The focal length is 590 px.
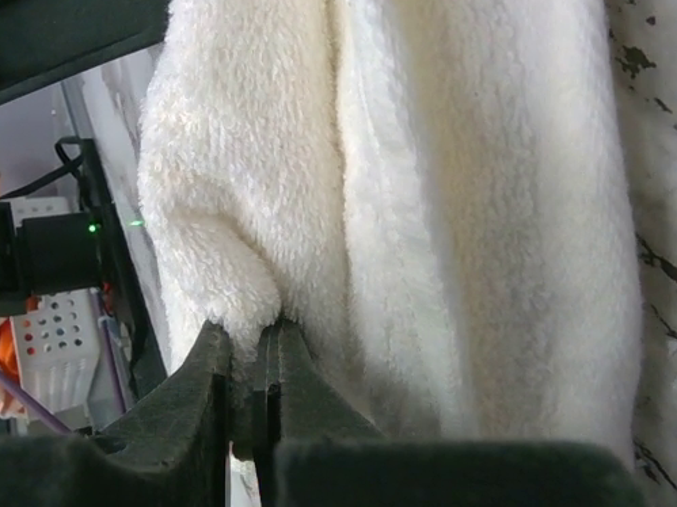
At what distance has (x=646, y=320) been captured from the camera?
9.2 centimetres

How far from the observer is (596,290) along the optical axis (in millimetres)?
93

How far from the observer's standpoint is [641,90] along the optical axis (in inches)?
3.44

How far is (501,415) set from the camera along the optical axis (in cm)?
10.4

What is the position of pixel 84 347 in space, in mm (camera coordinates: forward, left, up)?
(599, 269, -100)

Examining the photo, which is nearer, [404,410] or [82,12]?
[404,410]

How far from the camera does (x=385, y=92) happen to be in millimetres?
103

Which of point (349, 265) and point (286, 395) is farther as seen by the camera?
point (349, 265)

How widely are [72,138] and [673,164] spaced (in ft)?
1.643

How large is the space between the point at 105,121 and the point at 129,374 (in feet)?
0.682

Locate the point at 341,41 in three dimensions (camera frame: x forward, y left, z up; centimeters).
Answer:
(11.3, 0.0, 4.1)

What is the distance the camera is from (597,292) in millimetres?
93

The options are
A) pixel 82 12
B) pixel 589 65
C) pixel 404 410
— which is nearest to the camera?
pixel 589 65

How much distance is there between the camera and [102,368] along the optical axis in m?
0.635

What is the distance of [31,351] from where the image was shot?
566 millimetres

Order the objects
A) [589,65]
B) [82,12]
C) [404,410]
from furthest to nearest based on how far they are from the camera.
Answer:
[82,12]
[404,410]
[589,65]

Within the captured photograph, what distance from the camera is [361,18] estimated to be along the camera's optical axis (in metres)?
0.103

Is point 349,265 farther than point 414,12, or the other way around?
point 349,265

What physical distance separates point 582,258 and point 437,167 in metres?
0.027

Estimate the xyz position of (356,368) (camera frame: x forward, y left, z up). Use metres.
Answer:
(0.125, -0.003, -0.024)

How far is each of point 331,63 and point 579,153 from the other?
51mm

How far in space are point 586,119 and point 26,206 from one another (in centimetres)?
48.1

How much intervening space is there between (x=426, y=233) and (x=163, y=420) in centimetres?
5.3
